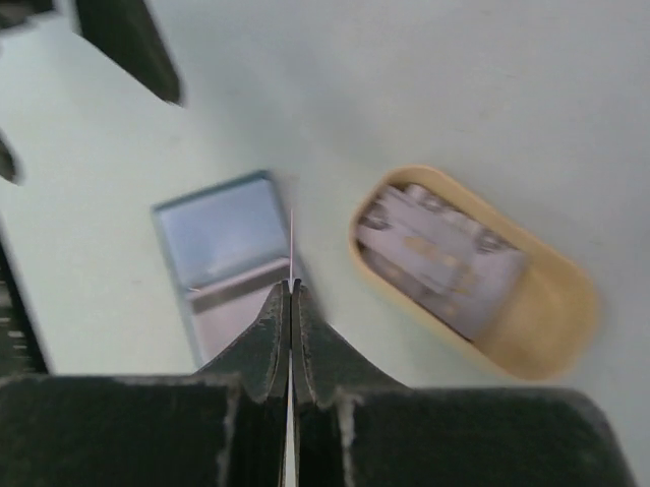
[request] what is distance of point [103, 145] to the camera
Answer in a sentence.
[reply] The distance from the camera to point [103, 145] comes out to 38.4 cm.
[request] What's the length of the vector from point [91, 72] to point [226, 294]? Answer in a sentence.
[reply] As the crow flies, point [91, 72] to point [226, 294] is 25.8 cm.
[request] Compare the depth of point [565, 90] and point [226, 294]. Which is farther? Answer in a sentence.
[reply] Between point [565, 90] and point [226, 294], the object deeper in the scene is point [565, 90].
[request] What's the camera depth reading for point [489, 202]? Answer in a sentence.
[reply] In camera coordinates, point [489, 202] has a depth of 39.7 cm.
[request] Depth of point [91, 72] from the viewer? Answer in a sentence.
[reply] Point [91, 72] has a depth from the camera of 40.3 cm.
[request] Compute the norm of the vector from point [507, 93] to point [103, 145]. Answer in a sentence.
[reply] Measured in 3D, the distance from point [507, 93] to point [103, 145] is 38.1 cm.
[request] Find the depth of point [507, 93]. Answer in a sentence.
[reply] The camera depth at point [507, 93] is 42.9 cm.
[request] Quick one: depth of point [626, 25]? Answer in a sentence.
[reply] The camera depth at point [626, 25] is 46.0 cm.
